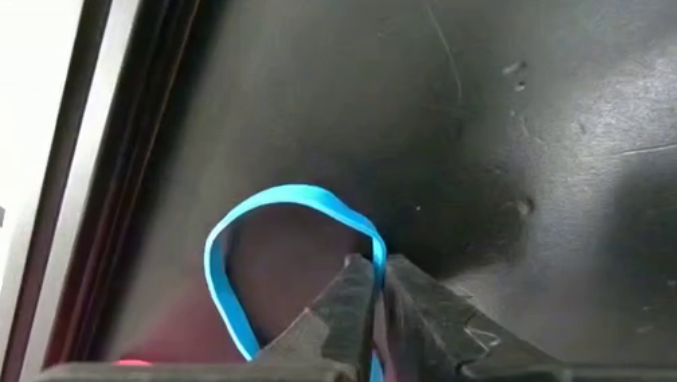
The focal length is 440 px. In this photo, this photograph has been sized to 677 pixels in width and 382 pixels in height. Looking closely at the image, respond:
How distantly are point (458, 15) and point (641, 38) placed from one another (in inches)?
1.34

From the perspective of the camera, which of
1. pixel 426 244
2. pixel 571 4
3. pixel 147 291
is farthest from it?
pixel 147 291

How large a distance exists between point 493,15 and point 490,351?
0.064 metres

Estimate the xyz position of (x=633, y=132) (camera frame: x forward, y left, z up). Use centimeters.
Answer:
(8.5, -5.8, 1.2)

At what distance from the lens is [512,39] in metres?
0.087

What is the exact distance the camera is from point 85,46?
0.315 ft

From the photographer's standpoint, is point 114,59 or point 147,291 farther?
point 147,291

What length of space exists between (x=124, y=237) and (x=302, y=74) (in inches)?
2.79

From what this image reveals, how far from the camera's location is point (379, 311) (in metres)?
0.104

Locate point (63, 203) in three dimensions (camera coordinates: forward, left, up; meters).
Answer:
(0.109, 0.070, -0.003)

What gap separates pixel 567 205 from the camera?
3.63 inches

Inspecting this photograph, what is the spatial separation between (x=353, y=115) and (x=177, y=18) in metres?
0.045

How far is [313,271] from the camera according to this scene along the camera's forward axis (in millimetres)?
112

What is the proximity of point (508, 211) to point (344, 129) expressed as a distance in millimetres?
41

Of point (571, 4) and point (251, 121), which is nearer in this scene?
point (571, 4)

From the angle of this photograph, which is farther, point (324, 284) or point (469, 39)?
point (324, 284)

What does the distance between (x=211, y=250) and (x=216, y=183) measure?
0.060 feet

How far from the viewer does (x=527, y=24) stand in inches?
3.37

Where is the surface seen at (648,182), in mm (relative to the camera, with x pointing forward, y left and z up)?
(87, -62, 2)

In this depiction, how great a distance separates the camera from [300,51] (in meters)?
0.099

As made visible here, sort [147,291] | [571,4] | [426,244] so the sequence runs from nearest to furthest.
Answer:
[571,4]
[426,244]
[147,291]

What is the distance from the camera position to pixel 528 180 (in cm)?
9.3

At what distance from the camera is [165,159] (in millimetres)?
113
